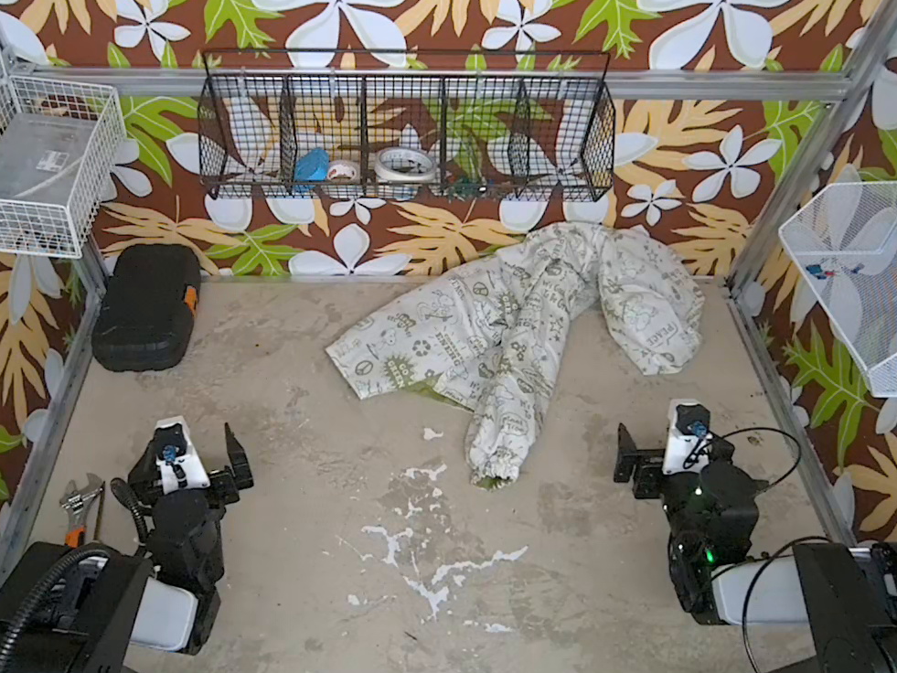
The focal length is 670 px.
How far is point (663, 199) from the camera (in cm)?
114.6
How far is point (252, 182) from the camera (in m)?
1.104
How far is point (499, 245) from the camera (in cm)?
119.6
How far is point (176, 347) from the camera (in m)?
1.077
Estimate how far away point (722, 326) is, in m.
1.175
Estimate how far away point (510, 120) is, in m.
0.981
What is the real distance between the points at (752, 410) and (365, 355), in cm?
62.1
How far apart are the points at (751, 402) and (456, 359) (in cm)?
47.6
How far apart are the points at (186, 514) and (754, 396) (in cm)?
89.1
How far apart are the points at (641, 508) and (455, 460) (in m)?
0.272
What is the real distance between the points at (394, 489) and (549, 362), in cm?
32.3
